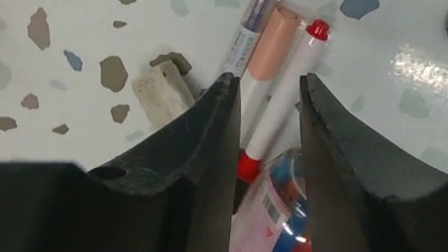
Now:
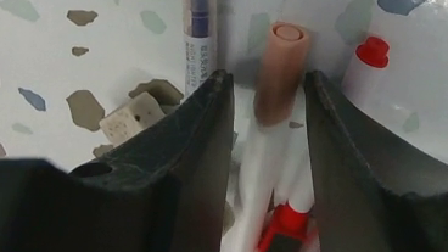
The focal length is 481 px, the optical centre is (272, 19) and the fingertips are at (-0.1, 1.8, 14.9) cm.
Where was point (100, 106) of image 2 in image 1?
[125, 71]
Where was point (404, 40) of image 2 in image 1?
[357, 38]
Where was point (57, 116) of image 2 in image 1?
[89, 76]
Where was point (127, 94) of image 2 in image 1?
[148, 63]
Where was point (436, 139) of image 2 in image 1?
[376, 119]
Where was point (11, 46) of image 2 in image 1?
[67, 15]
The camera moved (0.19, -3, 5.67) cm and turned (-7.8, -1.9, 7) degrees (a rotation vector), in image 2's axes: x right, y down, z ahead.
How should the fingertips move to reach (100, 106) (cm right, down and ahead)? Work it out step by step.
In image 1: (125, 71)
Lens distortion: small
Without the rotation = (125, 71) rotated by (7.8, 1.9, -7) degrees = (147, 22)
Disparity in y = 22 - 106 = -84 px
Pixels from centre = 22 - 19 = 3 px
Depth = (focal length × move down - pixels from centre × move ahead) / disparity = (481 × (-3) - 3 × 5.67) / (-84) = (-1443 - 17.01) / (-84) = -1460.01 / (-84) = 17.4 cm
Right of the camera = (x - centre x) × depth / focal length = (100 - 272) × 17.4 / 481 = -6.2 cm
Down from the camera = (y - centre y) × depth / focal length = (106 - 19) × 17.4 / 481 = 3.1 cm
From the fingertips = (right, down, depth) - fingertips = (-6.2, 3.1, 17.4) - (-0.1, 1.8, 14.9) = (-6.1, 1.3, 2.5) cm
If I closed now, would that point be between the fingertips? no
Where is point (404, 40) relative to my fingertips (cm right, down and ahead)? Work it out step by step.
In image 1: (357, 38)
Lens distortion: small
Without the rotation = (357, 38) rotated by (7.8, 1.9, -7) degrees = (372, -39)
Disparity in y = -39 - 40 = -79 px
Pixels from centre = -39 - 19 = -58 px
Depth = (focal length × move down - pixels from centre × move ahead) / disparity = (481 × (-3) - (-58) × 5.67) / (-79) = (-1443 - (-328.86)) / (-79) = -1114.14 / (-79) = 14.1 cm
Right of the camera = (x - centre x) × depth / focal length = (404 - 272) × 14.1 / 481 = 3.9 cm
Down from the camera = (y - centre y) × depth / focal length = (40 - 19) × 14.1 / 481 = 0.6 cm
From the fingertips = (right, down, depth) - fingertips = (3.9, 0.6, 14.1) - (-0.1, 1.8, 14.9) = (4.0, -1.2, -0.8) cm
If I closed now, would that point be between the fingertips? maybe
